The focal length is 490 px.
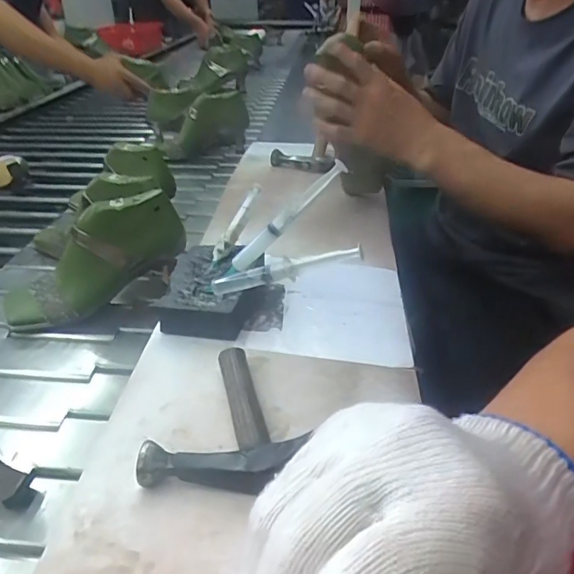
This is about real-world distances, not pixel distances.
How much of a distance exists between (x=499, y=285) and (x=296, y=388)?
1.964 feet

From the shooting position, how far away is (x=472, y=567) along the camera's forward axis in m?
0.128

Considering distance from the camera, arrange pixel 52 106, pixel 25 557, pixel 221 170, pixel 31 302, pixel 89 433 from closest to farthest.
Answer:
pixel 25 557 < pixel 89 433 < pixel 31 302 < pixel 221 170 < pixel 52 106

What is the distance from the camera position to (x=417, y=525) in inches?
5.23

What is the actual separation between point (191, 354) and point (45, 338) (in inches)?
8.85

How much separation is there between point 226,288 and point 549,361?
29.5cm

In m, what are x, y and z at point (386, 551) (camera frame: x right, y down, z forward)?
(0.026, 0.069, 0.128)

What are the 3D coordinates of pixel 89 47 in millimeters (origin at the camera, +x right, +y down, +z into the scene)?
(-886, -1074, 2216)

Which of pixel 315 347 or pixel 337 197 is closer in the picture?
pixel 315 347

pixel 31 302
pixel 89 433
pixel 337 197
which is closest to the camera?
pixel 89 433

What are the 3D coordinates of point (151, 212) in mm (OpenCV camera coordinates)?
(-160, -88, 586)

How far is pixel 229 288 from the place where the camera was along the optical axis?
19.03 inches

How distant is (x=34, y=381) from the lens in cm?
51.4

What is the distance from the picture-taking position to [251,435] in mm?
349

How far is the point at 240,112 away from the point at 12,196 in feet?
1.665

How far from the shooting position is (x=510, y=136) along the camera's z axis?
0.746m

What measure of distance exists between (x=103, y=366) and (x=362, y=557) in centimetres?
45.9

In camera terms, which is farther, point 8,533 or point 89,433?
point 89,433

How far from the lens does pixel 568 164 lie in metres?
0.629

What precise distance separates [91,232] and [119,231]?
0.031m

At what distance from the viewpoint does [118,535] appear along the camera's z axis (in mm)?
312

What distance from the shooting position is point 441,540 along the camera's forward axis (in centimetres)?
13.0

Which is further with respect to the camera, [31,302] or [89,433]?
[31,302]
